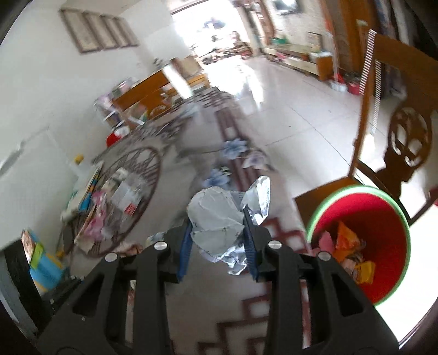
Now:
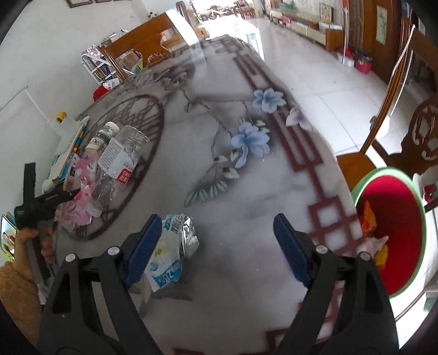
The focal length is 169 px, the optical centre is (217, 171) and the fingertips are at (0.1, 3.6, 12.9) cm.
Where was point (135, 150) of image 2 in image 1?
[138, 191]
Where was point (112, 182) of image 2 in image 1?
[121, 214]
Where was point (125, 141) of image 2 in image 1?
[132, 184]
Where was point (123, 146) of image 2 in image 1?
[129, 187]
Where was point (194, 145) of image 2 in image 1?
[179, 188]
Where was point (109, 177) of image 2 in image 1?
[119, 210]
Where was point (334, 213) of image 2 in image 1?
[273, 231]
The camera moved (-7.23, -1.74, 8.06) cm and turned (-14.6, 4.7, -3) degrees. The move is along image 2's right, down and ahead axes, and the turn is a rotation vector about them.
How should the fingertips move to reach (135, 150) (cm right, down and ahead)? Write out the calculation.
In image 1: (138, 191)
Lens distortion: too large to triangulate
Estimated depth: about 24.4 cm
Right of the camera: about -13.2 cm
Down from the camera: about -3.3 cm
From the fingertips = (right, down, depth) - fingertips = (-13.2, -3.3, 24.4) - (0.1, 3.6, 12.9) = (-13.3, -6.9, 11.5) cm
Between the fingers? no
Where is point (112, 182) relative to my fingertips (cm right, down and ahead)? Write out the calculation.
In image 1: (121, 214)
Lens distortion: too large to triangulate
Estimated depth: about 23.2 cm
Right of the camera: about -16.8 cm
Down from the camera: about 1.9 cm
From the fingertips = (right, down, depth) - fingertips = (-16.8, 1.9, 23.2) - (0.1, 3.6, 12.9) = (-16.9, -1.7, 10.3) cm
Between the fingers? no
